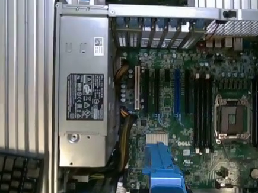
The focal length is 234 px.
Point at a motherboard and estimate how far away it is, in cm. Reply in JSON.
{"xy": [194, 109], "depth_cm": 48.0}
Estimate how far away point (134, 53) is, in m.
0.474
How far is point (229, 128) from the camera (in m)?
0.484
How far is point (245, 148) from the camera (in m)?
0.488
